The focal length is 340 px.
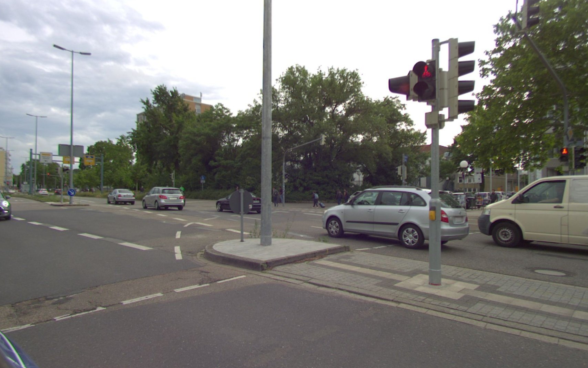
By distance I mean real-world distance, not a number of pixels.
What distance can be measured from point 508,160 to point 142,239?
17.9 metres

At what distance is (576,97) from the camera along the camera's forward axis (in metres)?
15.0

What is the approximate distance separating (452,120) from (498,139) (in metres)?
15.7

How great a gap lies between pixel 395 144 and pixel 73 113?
4206 centimetres

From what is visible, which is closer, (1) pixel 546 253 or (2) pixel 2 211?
(1) pixel 546 253

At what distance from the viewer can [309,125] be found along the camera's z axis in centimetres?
4033

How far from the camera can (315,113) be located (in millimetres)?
37200

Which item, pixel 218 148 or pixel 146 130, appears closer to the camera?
pixel 218 148

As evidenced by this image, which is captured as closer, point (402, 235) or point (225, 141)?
point (402, 235)

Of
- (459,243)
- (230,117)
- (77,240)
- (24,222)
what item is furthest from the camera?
(230,117)

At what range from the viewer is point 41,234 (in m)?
11.1

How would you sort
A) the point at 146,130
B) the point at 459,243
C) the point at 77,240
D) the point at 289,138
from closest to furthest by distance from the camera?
the point at 459,243, the point at 77,240, the point at 289,138, the point at 146,130

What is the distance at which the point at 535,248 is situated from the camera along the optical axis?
885 centimetres

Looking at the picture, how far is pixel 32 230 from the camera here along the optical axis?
39.1 ft

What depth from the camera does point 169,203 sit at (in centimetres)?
2180

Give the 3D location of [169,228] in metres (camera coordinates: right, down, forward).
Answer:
(-4.62, 1.60, 12.66)

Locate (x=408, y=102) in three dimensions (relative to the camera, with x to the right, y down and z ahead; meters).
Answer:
(1.78, -1.23, 5.37)

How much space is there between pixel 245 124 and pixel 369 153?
1586 cm

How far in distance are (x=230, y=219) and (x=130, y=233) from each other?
6.88 metres

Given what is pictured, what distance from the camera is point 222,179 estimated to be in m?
43.3

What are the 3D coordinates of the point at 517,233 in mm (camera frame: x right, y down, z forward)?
(5919, 1276, 9268)

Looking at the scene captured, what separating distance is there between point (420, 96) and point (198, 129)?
41.0m

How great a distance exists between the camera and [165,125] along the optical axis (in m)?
57.9
